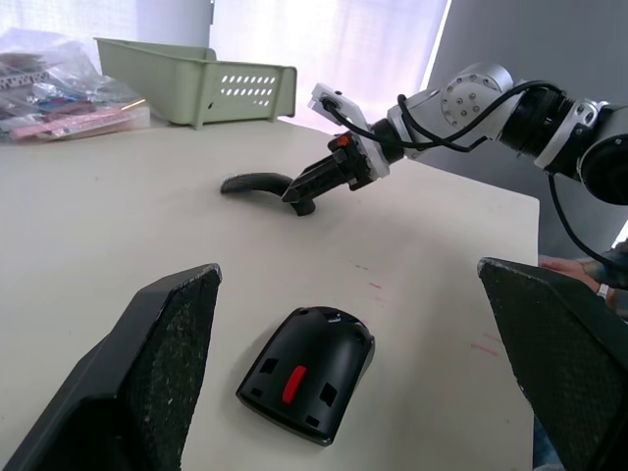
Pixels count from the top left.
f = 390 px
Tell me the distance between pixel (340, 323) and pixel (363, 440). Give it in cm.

6.5 centimeters

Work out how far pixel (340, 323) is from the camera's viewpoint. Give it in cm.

23.7 centimeters

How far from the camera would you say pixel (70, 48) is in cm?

64.4 centimeters

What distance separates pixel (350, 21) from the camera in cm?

112.0 centimeters

